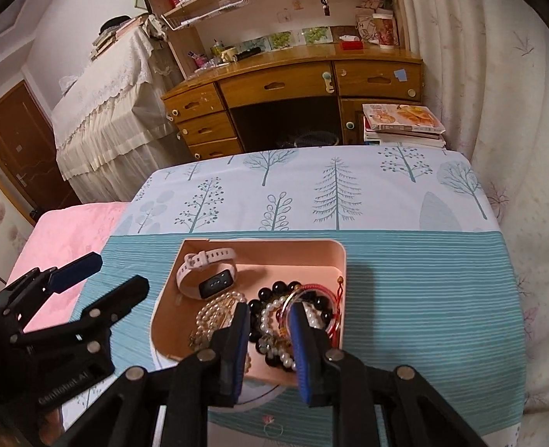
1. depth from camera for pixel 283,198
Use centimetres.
Approximately 33.2 cm.
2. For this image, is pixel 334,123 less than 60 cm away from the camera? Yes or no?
no
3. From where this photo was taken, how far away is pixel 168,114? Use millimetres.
Approximately 1073 mm.
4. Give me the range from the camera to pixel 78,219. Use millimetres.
Estimated at 814 mm.
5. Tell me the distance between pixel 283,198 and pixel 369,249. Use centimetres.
roughly 14.1 cm
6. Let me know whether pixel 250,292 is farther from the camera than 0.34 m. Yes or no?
no
